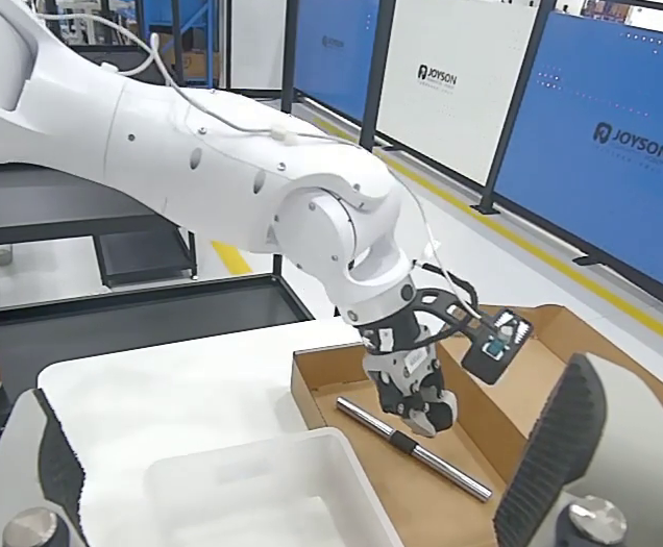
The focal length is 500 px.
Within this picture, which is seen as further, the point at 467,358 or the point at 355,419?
the point at 355,419

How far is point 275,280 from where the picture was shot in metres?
1.168

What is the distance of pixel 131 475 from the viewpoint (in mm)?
519

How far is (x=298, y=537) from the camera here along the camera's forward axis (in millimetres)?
473

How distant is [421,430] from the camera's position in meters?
0.521

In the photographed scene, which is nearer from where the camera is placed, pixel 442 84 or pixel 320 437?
pixel 320 437

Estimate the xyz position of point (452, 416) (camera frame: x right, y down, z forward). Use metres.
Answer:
(0.126, 0.151, 0.514)

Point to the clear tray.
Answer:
[338,449]

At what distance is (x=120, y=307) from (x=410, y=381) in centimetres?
72.1

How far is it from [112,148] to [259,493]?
359 mm

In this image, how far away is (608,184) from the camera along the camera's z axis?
6.812ft

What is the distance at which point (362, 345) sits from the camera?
67.6 cm

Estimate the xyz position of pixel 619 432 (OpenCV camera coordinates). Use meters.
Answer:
(0.048, 0.027, 0.081)

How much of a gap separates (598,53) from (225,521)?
7.414 ft

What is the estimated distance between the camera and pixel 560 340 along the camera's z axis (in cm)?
73.3

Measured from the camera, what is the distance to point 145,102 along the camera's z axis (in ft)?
1.210

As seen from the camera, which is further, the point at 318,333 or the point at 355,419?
the point at 318,333

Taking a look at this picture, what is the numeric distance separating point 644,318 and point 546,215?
2.187 ft

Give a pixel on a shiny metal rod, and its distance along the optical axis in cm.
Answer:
[414,449], 57.2 cm
